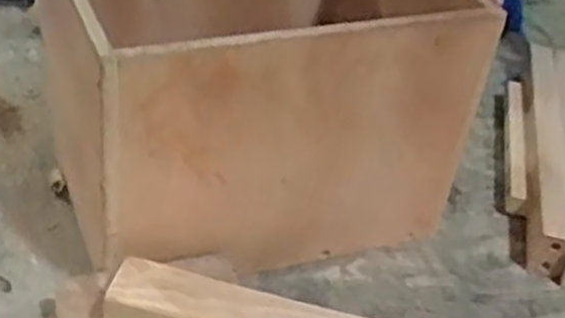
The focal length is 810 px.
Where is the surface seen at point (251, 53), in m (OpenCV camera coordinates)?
(-0.022, -0.073, 0.553)

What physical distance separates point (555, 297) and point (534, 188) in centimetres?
11.3

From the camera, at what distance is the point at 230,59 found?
1.806 ft

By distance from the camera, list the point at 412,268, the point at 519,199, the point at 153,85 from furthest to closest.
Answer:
the point at 519,199
the point at 412,268
the point at 153,85

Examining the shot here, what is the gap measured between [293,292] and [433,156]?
17.4 centimetres

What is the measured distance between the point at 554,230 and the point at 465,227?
0.08 m

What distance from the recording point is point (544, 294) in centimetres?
75.4

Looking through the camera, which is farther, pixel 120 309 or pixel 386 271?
pixel 386 271

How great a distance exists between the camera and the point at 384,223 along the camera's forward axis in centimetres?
75.2

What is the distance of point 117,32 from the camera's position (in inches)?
33.02

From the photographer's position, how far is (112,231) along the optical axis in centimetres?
61.8

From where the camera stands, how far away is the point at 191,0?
0.83m

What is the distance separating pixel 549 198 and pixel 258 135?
34.1 centimetres

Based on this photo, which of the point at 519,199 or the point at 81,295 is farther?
the point at 519,199

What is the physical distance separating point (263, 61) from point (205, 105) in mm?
52

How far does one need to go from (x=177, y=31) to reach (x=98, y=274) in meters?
0.32

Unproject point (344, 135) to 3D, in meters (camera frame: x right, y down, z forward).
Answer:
(0.049, -0.019, 0.656)

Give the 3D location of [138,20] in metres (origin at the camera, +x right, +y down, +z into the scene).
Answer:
(-0.150, -0.145, 0.833)

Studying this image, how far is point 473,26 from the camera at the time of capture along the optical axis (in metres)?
0.66

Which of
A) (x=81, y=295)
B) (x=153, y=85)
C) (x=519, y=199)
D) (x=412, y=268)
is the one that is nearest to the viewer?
(x=153, y=85)

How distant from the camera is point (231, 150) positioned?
61.5 centimetres

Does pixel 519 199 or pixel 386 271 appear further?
pixel 519 199

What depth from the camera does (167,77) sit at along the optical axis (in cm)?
54.4
